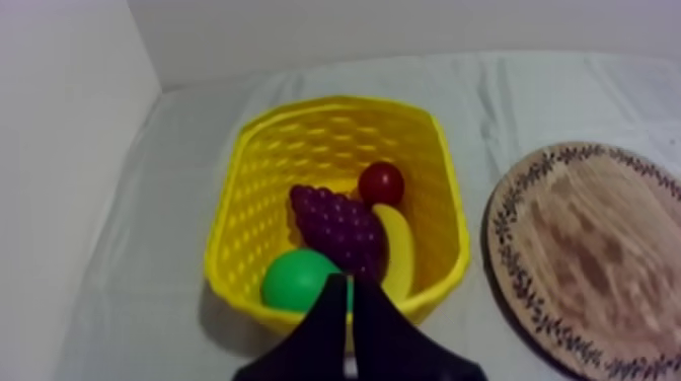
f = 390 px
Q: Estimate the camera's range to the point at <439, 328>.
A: 0.318 meters
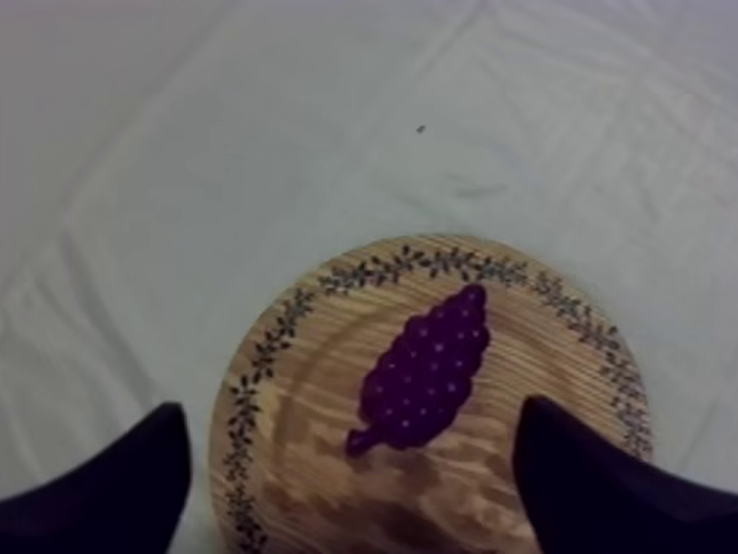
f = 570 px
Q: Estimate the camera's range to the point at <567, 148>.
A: 0.451 meters
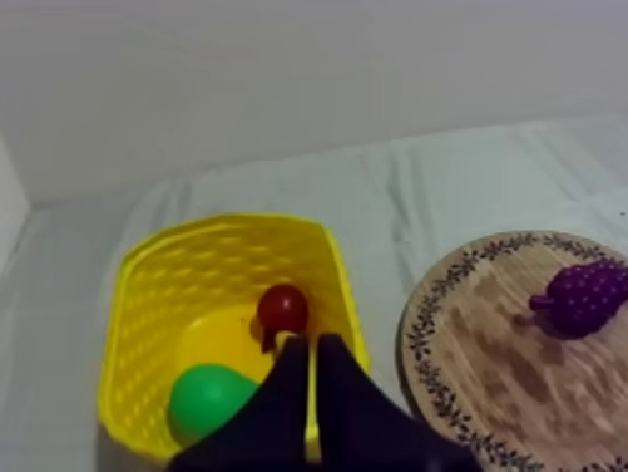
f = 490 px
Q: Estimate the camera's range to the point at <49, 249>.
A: 0.591 meters
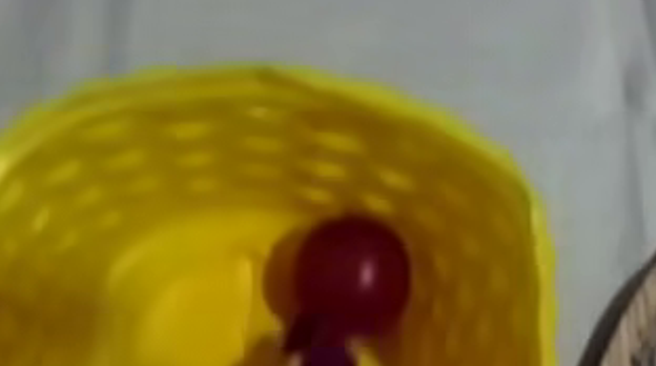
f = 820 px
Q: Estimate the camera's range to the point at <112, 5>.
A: 0.371 meters
